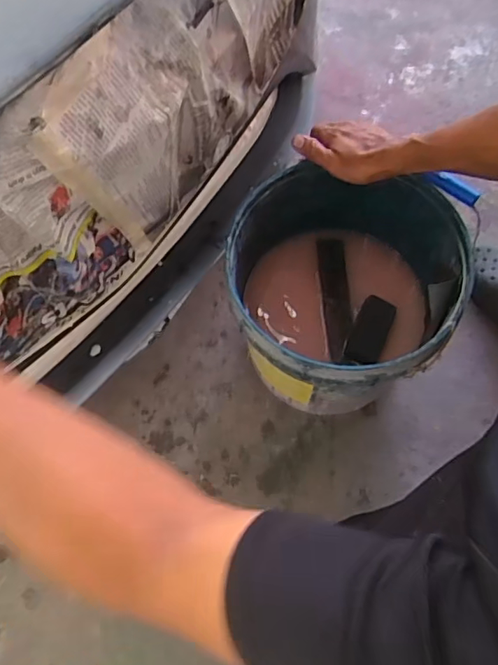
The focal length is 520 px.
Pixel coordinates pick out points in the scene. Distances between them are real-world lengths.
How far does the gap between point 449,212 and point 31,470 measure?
0.62 metres

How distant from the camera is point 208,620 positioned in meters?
0.25

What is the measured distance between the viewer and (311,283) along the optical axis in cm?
94.9

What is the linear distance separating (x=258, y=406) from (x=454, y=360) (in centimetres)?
37.5

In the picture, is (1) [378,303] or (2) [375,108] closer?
(1) [378,303]

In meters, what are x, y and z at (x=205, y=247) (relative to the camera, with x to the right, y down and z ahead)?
(-0.065, -0.129, 0.789)

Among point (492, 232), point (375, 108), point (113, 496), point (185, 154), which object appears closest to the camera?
point (113, 496)

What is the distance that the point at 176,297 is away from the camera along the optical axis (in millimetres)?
777

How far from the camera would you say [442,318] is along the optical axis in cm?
66.1

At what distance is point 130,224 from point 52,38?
0.762 feet

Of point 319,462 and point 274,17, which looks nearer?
point 274,17

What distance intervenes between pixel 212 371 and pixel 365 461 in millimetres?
310

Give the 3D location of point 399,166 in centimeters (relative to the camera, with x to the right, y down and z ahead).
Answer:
(18.5, -20.4, 64.1)

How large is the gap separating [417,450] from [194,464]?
0.38m

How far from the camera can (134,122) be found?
0.44 metres

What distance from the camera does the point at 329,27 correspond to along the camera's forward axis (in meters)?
1.26

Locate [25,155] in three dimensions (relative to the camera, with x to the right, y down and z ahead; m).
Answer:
(-0.162, -0.128, 0.378)

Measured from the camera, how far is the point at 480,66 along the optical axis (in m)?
1.22

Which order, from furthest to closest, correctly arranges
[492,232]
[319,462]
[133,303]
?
[492,232] → [319,462] → [133,303]

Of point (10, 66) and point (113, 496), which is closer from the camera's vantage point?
point (113, 496)

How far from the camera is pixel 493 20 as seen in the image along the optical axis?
130.2 centimetres

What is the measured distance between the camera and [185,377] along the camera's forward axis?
0.95 metres

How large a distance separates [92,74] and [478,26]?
1.26 metres
